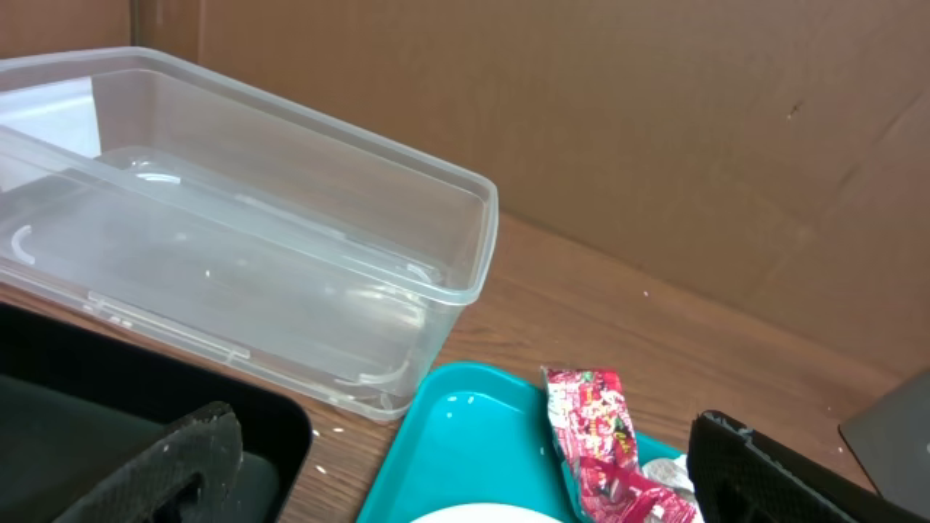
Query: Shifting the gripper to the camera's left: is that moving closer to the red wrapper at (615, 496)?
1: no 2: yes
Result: 1
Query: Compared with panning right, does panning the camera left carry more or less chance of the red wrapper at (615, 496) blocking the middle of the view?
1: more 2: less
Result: 2
